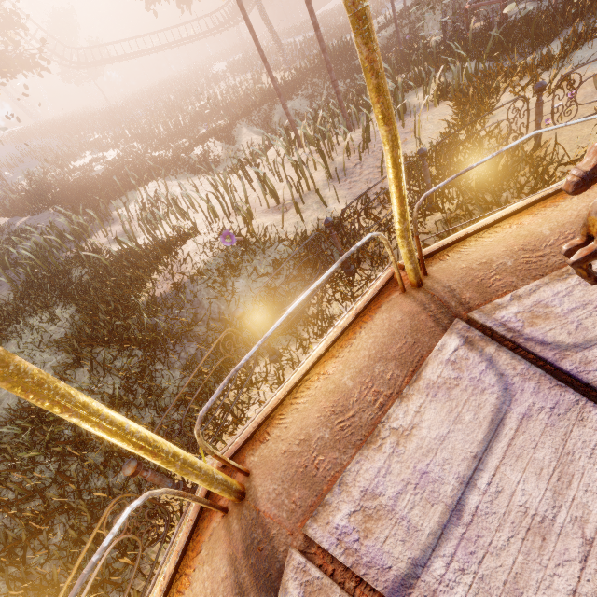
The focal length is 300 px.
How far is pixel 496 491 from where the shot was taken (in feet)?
4.55

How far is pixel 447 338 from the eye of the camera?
1988 mm

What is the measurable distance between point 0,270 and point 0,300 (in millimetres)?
989

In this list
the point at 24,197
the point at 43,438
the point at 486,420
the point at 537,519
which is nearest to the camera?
the point at 537,519

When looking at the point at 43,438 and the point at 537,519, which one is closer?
the point at 537,519

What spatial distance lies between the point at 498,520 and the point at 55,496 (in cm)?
501

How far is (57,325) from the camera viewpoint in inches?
309

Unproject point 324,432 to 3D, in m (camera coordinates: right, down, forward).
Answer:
(0.16, 0.84, 1.86)

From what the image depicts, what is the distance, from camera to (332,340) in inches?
88.2

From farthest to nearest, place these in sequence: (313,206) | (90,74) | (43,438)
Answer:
(90,74) → (313,206) → (43,438)

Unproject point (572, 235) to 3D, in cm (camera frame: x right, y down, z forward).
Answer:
(191, -44, 208)

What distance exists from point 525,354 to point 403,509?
3.73ft

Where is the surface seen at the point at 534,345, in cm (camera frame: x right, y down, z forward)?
(138, 28, 175)

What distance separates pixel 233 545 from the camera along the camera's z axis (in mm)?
1637

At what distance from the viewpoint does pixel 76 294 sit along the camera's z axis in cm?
826

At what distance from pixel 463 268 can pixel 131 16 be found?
108788 mm

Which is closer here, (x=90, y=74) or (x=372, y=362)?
(x=372, y=362)

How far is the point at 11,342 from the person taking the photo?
7.38m

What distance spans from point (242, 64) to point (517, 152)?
122 feet

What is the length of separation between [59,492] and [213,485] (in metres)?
4.08

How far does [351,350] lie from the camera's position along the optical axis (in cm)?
220

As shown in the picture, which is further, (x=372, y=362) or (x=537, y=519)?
(x=372, y=362)

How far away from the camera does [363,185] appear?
7.19 metres
